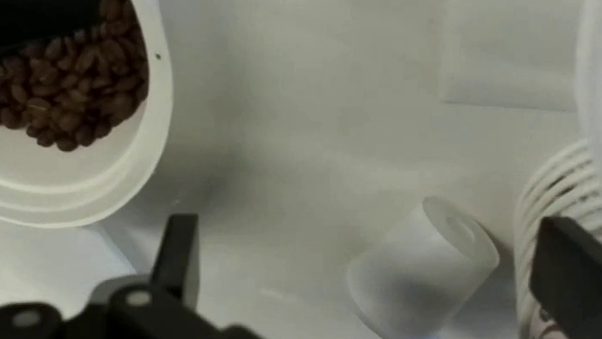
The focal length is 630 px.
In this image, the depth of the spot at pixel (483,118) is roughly 246 mm.
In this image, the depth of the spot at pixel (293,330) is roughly 334 mm.
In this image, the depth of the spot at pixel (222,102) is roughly 269 mm.
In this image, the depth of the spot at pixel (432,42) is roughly 234 mm.
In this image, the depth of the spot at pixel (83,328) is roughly 111 mm.
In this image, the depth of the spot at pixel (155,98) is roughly 211 mm.
